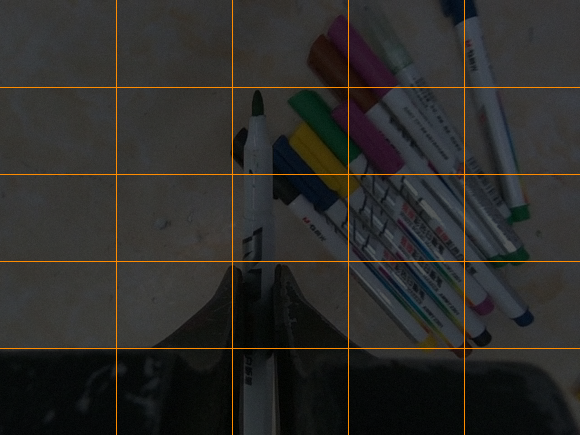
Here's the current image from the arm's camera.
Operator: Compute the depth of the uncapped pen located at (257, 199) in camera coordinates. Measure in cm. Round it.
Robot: 14
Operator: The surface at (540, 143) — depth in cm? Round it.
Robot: 20
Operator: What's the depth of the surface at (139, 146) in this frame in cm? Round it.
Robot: 19
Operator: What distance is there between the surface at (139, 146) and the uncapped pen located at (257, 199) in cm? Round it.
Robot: 9
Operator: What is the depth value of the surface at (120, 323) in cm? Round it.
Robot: 20
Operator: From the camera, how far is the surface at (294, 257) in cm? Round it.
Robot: 20
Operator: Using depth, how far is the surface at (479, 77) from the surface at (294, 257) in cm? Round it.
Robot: 12
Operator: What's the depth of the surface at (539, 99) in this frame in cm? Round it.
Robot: 20
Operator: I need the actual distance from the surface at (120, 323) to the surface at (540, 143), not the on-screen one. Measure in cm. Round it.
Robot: 23
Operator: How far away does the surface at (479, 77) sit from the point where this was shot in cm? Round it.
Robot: 19
